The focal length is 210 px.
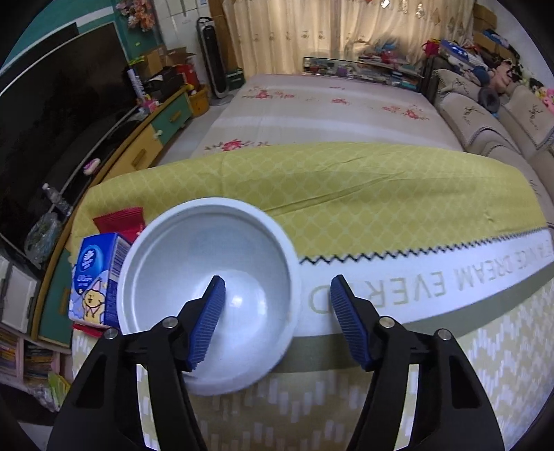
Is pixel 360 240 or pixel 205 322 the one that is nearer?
pixel 205 322

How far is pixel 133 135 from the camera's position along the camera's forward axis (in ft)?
3.407

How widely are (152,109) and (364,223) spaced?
5.346ft

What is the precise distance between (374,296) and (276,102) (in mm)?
1559

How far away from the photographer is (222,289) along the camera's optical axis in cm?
10.7

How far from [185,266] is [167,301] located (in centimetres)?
2.4

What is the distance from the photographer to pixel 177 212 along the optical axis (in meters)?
0.108

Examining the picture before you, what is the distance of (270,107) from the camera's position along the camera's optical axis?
1.317m

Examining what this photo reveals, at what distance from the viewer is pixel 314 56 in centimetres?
177.3

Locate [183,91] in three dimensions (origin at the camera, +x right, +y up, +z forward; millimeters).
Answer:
(-768, 1148, 1394)

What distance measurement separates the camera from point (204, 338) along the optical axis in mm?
76

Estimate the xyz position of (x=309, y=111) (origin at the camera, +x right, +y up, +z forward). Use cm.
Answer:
(22.2, 76.6, 123.5)

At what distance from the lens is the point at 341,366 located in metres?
0.099

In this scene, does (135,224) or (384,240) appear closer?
(384,240)

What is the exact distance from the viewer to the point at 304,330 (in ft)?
0.368

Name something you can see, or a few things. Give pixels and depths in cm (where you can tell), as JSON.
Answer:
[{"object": "yellow-green tablecloth", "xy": [346, 194], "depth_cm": 13.9}, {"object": "blue tissue pack", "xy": [95, 281], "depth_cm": 11.3}, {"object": "white disposable bowl", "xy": [222, 271]}, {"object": "red wrapper", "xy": [119, 222]}, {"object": "TV cabinet", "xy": [139, 139], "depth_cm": 110.0}]

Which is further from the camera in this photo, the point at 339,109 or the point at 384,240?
the point at 339,109

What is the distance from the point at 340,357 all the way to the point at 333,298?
0.122 ft
